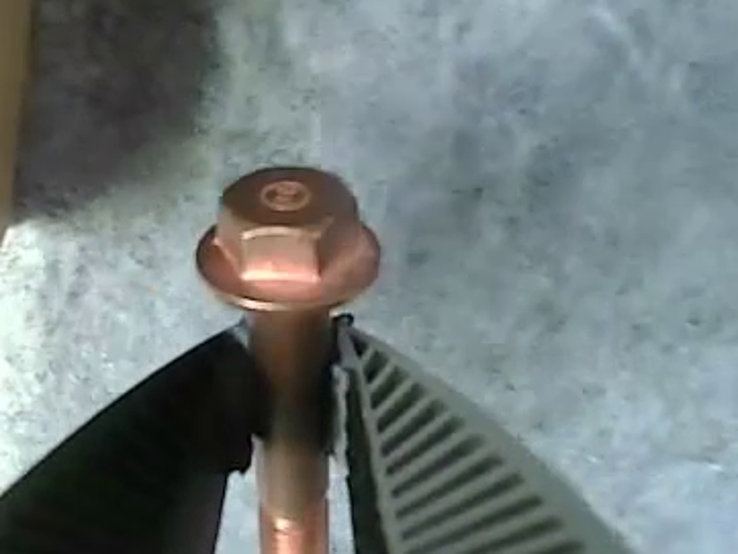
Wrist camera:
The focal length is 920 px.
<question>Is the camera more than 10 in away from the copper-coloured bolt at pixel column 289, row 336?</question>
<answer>no</answer>
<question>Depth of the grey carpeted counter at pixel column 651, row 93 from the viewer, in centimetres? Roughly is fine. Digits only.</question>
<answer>15</answer>
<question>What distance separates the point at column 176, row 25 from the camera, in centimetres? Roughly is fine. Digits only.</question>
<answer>14</answer>
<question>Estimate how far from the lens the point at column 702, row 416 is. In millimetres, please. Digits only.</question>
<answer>191</answer>
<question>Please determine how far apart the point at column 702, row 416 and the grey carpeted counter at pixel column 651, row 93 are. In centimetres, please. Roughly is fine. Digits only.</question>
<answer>7</answer>
